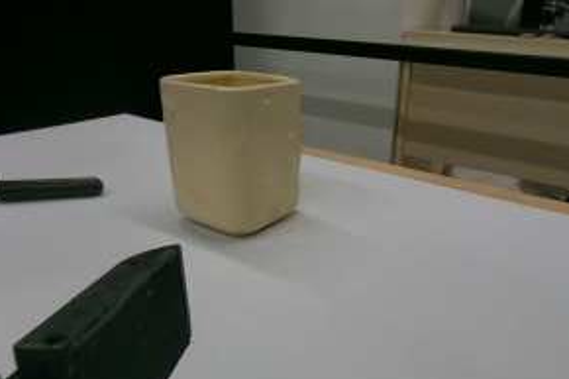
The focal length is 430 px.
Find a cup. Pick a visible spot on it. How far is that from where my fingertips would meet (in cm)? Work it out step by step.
Where the fingertips would meet: pixel (376, 260), depth ≈ 11.2 cm
Cup: pixel (228, 108), depth ≈ 27.4 cm
Forward = object depth - fingertip depth = 27.4 - 11.2 = 16.2 cm
Right of the fingertips ≈ -8.2 cm
Down from the fingertips ≈ -8.8 cm
Total distance = √(forward² + right² + down²) = √(16.2² + (-8.2)² + (-8.8)²) = 20.2 cm
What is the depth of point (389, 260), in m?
0.303
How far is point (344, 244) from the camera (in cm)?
32.1
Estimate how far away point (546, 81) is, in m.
1.266
